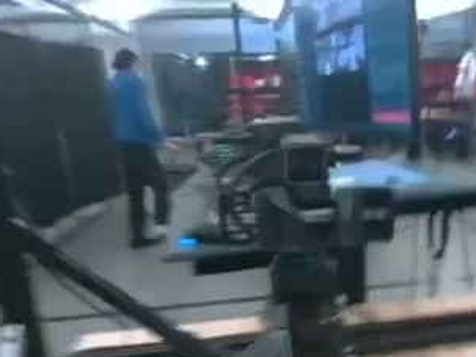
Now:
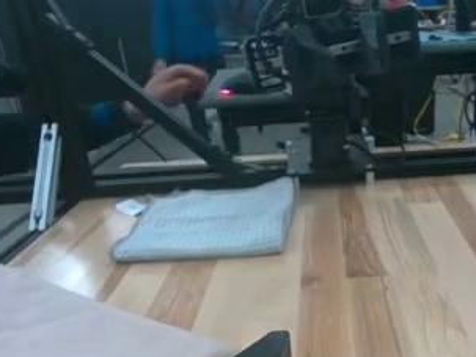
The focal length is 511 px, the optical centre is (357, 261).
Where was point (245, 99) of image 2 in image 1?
[210, 251]
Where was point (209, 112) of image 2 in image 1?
[172, 263]
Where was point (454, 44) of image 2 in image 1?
[413, 190]
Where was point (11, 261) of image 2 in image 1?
out of view
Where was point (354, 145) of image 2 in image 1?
[330, 322]
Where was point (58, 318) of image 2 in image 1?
out of view
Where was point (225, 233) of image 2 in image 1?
out of view
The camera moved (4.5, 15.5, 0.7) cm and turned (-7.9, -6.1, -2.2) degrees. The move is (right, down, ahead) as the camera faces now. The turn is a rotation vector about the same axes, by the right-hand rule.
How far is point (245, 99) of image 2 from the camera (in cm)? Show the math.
Same point in image 1: (210, 251)
Lens distortion: small
Without the rotation = (210, 251) rotated by (7.9, 6.1, 2.2) degrees = (268, 176)
Disparity in y = 176 - 99 = 77 px
Pixels from centre = 176 - 261 = -85 px
Depth = (focal length * move down - pixels from centre * move ahead) / disparity = (511 * 15.5 - (-85) * 0.7) / 77 = (7920.5 - (-59.5)) / 77 = 7980 / 77 = 103.6 cm
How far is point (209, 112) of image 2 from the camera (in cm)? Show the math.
Same point in image 1: (172, 263)
Lens distortion: small
Without the rotation = (172, 263) rotated by (7.9, 6.1, 2.2) degrees = (231, 187)
Disparity in y = 187 - 112 = 75 px
Pixels from centre = 187 - 261 = -74 px
Depth = (focal length * move down - pixels from centre * move ahead) / disparity = (511 * 15.5 - (-74) * 0.7) / 75 = (7920.5 - (-51.8)) / 75 = 7972.3 / 75 = 106.3 cm
